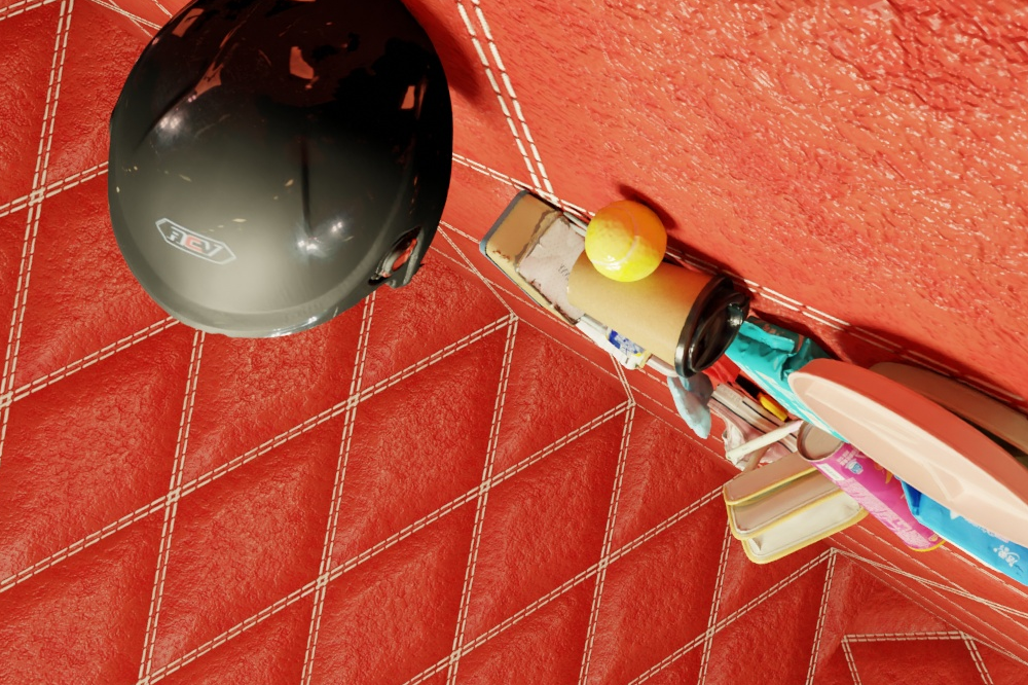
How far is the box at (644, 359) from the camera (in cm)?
114.8
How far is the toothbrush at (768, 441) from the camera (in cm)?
114.9
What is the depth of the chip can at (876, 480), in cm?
102.6
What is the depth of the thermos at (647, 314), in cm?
80.7
